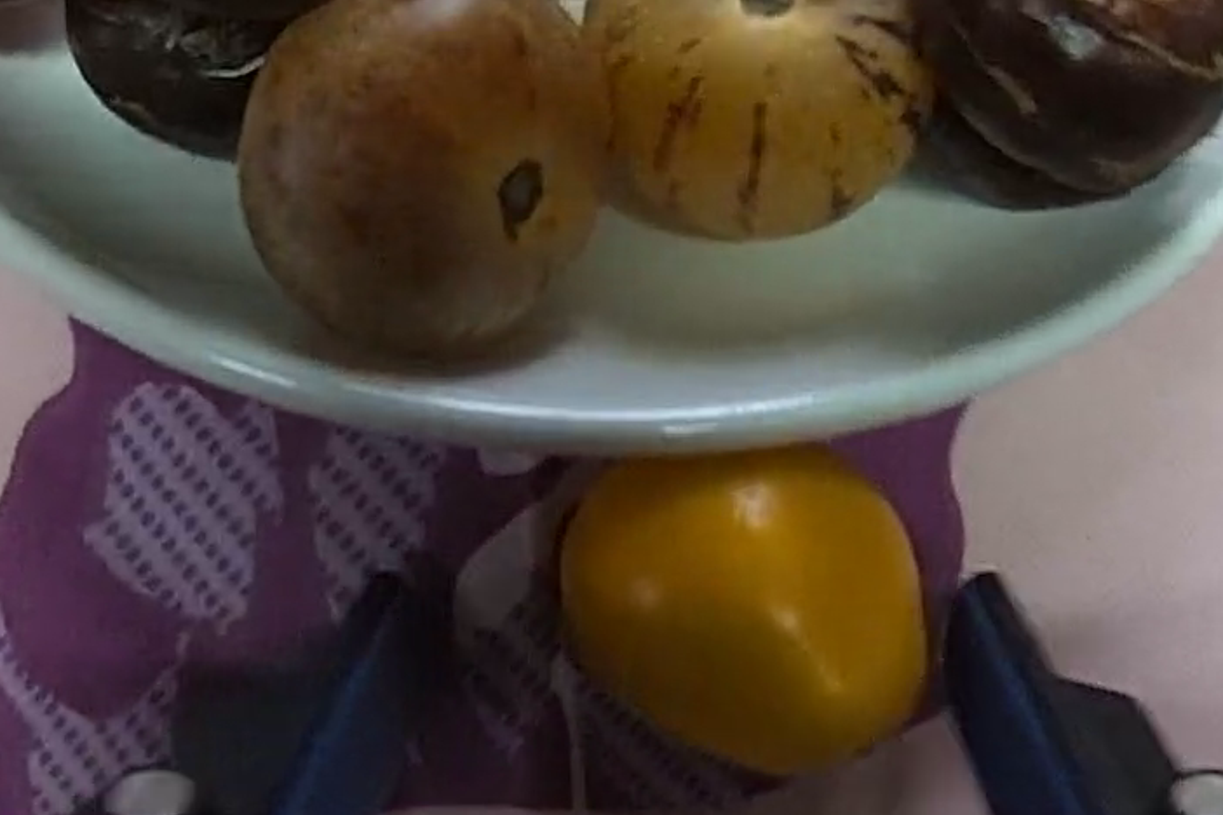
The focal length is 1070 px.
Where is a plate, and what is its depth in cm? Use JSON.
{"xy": [1202, 183], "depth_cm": 12.9}
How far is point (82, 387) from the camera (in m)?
0.122
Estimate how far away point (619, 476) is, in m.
0.113
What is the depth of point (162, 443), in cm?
12.2
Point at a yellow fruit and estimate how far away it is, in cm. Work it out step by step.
Location: (744, 612)
Edge pixels: (559, 628), (924, 602)
Apparent span = sqrt((924 - 559)**2 + (628 - 602)**2) = 366 px
True span ~ 3.9 cm
Distance = focal length * true span / apparent span = 1070 * 3.9 / 366 = 11.4 cm
